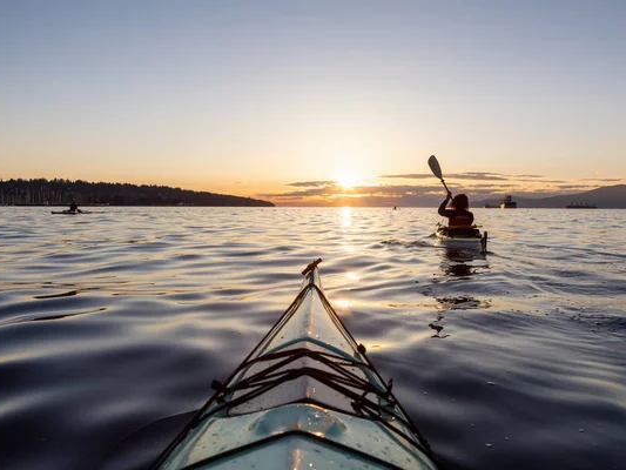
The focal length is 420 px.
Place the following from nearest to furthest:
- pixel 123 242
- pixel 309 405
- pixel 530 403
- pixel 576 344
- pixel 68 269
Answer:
pixel 309 405
pixel 530 403
pixel 576 344
pixel 68 269
pixel 123 242

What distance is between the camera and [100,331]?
668 cm

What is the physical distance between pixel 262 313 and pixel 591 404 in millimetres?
5280

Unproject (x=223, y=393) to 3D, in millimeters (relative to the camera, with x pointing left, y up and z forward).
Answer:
(665, -1179, 3128)

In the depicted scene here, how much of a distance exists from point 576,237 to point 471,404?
25.7m

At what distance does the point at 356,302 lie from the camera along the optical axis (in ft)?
29.1

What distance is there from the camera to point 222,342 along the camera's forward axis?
6221mm

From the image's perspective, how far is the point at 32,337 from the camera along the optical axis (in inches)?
249

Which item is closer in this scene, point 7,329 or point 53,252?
point 7,329

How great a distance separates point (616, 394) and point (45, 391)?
6.20 metres

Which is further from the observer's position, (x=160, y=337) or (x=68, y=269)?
(x=68, y=269)

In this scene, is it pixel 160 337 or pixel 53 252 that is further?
pixel 53 252

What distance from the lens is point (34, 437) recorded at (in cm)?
371

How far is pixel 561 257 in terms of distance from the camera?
1581cm

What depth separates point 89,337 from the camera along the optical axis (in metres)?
6.38

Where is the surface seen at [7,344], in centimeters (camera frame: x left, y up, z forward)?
(431, -155, 598)

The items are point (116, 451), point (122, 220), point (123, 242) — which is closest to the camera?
point (116, 451)

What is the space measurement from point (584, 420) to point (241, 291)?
7217 mm

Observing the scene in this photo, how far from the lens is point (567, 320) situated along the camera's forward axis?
24.2ft

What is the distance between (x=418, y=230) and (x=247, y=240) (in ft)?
54.4

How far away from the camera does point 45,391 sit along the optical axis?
4.58 metres

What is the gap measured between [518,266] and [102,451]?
13.3 meters

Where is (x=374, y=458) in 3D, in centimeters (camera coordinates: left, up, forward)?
(-32, -117, 219)
